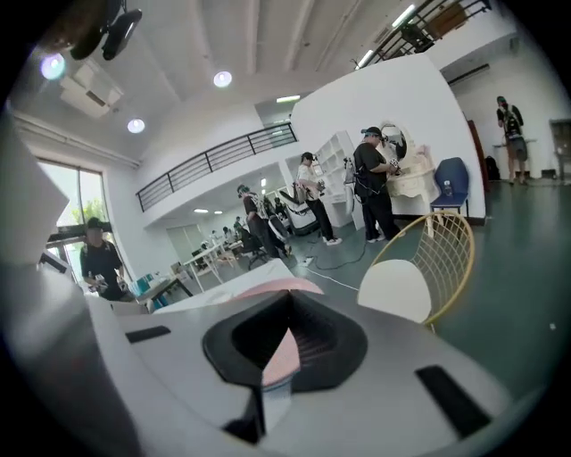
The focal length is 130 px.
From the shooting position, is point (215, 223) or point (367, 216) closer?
point (367, 216)

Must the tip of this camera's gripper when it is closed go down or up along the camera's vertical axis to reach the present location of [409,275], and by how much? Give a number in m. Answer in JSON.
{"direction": "down", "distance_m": 0.170}

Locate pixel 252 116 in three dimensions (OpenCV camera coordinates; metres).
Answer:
(-1.316, -3.879, 3.906)

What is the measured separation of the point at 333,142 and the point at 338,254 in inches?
86.55

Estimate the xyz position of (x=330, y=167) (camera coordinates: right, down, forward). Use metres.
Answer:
(0.960, -1.367, 2.919)

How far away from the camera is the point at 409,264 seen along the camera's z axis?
0.514 metres

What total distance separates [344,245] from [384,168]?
1.268m

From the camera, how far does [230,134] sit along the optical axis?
3834 millimetres

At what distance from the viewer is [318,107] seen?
248.8 cm

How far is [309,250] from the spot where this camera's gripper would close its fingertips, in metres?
2.439

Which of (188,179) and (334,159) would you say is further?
(188,179)

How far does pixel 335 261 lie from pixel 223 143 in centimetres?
468.9

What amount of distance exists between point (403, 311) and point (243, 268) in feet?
10.330

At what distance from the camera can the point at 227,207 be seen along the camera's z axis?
19.508ft

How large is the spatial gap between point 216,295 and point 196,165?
16.039 ft

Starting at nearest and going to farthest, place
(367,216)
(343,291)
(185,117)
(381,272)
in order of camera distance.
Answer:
(381,272), (343,291), (367,216), (185,117)

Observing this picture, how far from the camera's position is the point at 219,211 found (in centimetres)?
588.8

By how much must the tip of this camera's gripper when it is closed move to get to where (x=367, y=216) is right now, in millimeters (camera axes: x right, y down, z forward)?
(1066, -184, 1578)

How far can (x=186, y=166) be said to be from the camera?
11.863ft

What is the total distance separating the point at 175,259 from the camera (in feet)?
14.277

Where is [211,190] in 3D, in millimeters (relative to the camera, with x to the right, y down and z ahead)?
(-2464, -1133, 3878)

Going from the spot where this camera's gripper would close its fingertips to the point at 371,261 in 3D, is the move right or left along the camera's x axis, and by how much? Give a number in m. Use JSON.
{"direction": "right", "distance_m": 0.960}

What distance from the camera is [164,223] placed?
4.500 metres

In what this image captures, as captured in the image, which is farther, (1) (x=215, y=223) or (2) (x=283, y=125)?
(1) (x=215, y=223)

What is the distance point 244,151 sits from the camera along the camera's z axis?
396.8 cm

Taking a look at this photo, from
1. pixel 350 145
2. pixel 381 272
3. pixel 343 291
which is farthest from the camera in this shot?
pixel 350 145

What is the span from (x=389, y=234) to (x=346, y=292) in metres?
0.996
